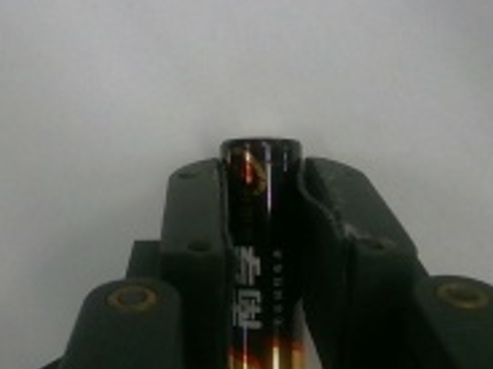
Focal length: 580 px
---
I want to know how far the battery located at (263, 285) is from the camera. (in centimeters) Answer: 9.1cm
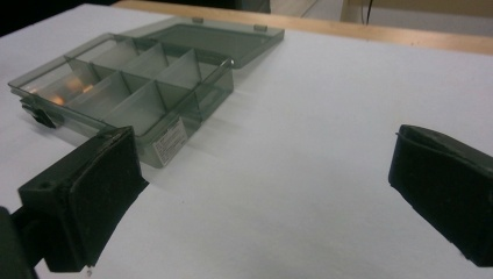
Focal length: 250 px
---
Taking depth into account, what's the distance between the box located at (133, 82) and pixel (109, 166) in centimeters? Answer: 20.7cm
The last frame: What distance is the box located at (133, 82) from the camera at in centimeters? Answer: 25.4cm
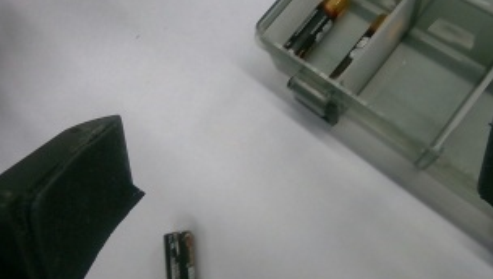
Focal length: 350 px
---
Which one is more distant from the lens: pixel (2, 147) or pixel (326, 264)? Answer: Pixel (2, 147)
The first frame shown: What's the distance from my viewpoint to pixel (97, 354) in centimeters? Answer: 6.0cm
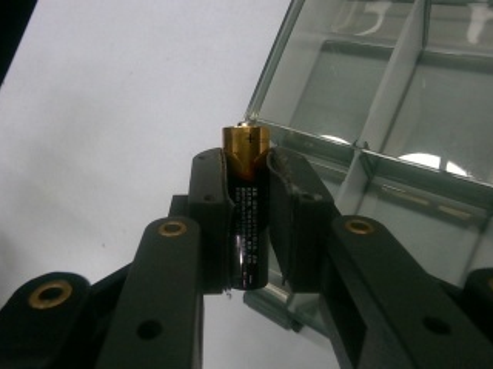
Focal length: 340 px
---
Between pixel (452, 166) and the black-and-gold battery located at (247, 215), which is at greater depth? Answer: Pixel (452, 166)
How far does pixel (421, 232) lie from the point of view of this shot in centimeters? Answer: 14.4cm
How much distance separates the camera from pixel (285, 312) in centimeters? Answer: 12.5cm
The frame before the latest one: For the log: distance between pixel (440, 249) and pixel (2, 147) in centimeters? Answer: 26.9cm
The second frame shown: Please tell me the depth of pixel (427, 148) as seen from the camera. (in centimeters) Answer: 7.2cm
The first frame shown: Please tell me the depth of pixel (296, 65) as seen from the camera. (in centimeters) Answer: 11.1cm
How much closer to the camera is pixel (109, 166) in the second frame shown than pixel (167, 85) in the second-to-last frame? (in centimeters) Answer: 14.9cm
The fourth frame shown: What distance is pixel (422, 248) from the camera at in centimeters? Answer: 14.2cm
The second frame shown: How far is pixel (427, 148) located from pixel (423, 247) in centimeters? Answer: 11.6cm
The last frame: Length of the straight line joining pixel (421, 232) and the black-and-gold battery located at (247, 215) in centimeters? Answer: 8.6cm
